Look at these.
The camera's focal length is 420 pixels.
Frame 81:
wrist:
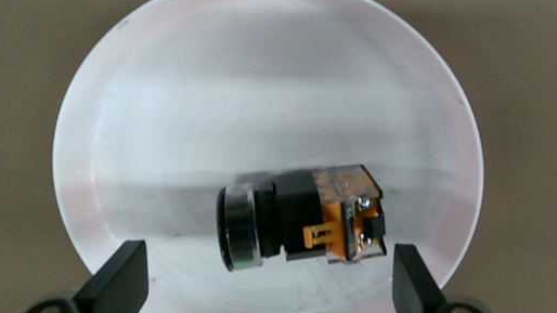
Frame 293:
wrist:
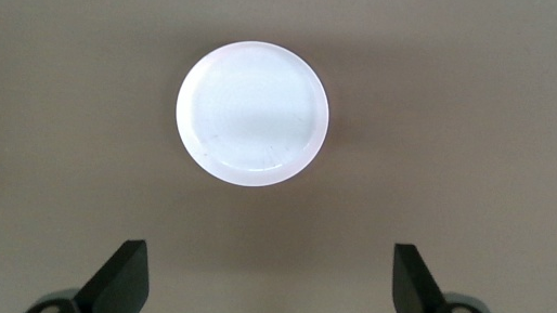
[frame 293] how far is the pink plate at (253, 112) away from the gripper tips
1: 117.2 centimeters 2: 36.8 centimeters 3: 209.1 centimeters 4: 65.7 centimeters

2

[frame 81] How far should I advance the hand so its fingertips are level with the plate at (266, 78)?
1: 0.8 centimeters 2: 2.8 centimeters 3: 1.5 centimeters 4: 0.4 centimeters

2

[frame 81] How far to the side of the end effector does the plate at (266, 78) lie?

Left by 0.4 centimeters

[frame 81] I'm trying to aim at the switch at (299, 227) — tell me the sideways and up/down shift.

Right by 1.0 centimeters and up by 1.0 centimeters

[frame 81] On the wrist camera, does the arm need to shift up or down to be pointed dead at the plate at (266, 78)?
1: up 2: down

1

